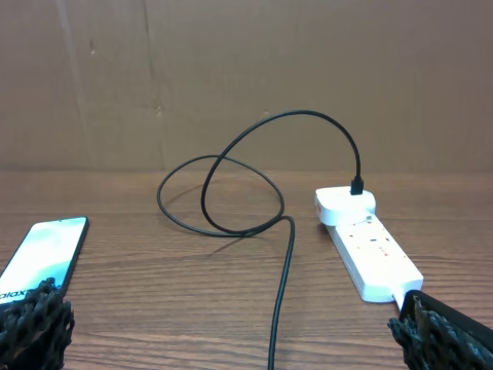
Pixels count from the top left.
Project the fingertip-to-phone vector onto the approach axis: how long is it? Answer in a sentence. Projected onto the approach axis, the distance from the fingertips to the phone comes to 9.8 inches.
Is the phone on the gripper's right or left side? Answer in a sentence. The phone is positioned to the gripper's left.
